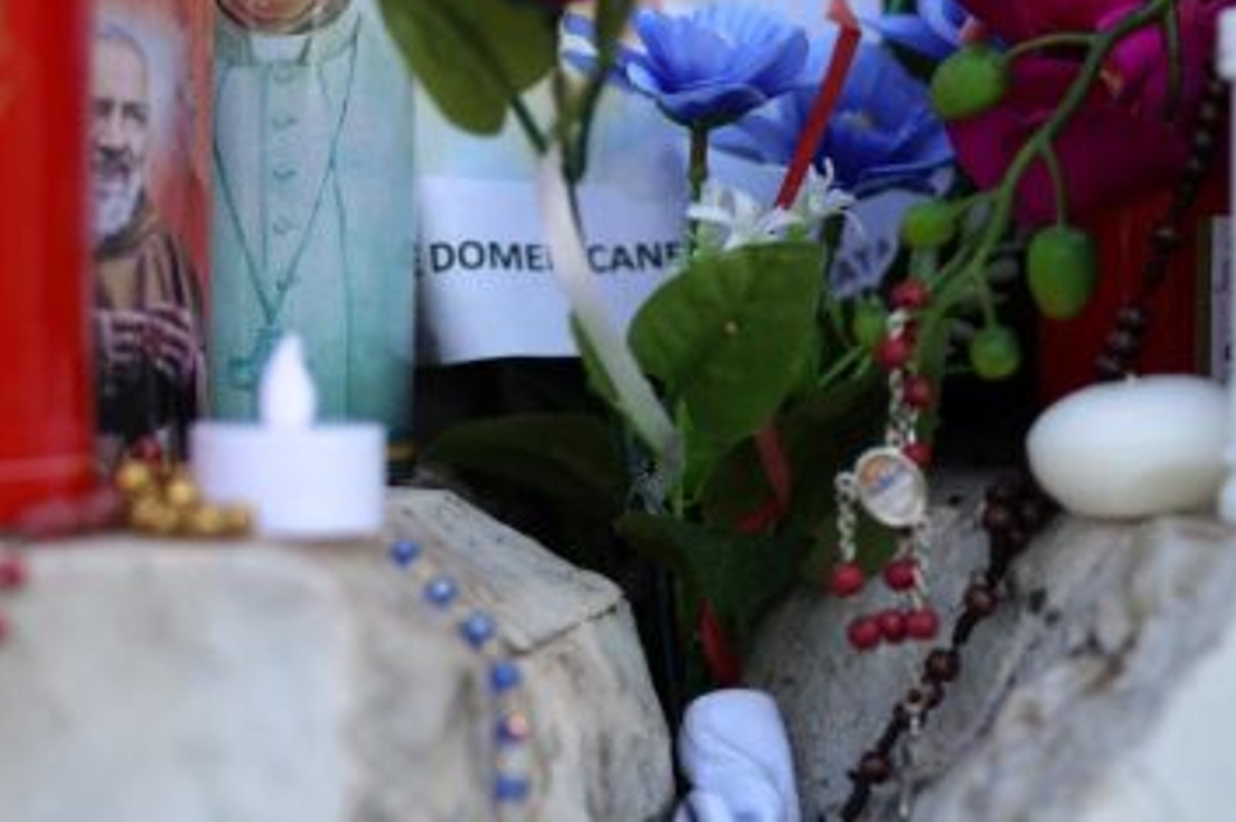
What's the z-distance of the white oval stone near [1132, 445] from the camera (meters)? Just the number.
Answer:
1.003
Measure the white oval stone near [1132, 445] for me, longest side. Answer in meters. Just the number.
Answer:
0.044
